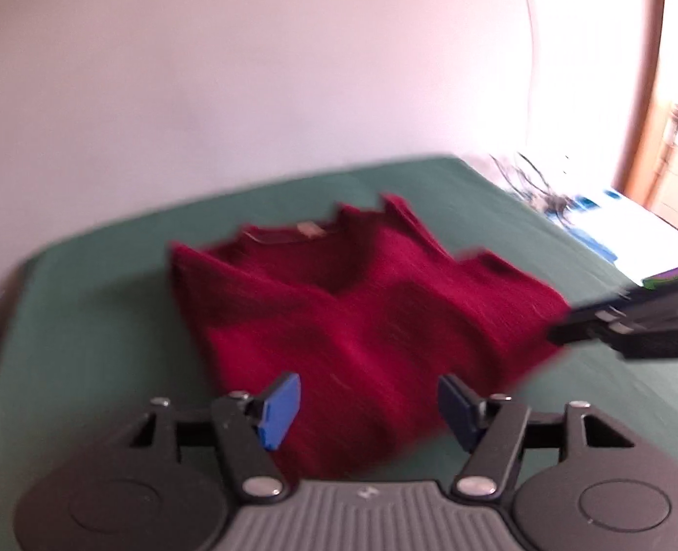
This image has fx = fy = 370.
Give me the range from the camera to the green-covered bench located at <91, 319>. 322 mm
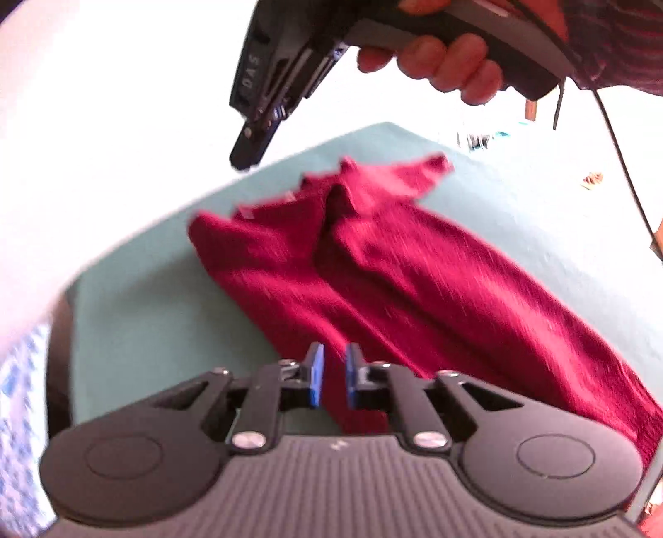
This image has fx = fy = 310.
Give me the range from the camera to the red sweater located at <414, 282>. 304 mm
